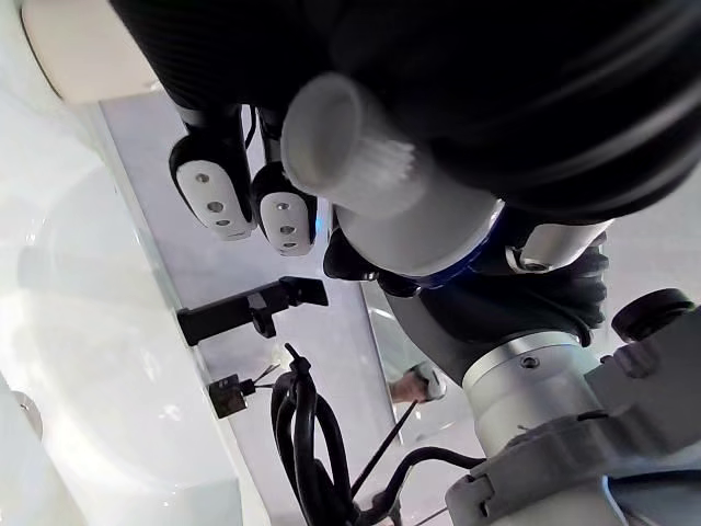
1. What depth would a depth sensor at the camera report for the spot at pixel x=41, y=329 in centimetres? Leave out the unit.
32.0
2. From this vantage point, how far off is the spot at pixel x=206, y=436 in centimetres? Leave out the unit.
41.9
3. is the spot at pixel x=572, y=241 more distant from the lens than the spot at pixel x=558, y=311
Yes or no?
No.
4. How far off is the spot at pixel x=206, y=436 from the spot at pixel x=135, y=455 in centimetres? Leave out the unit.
7.9
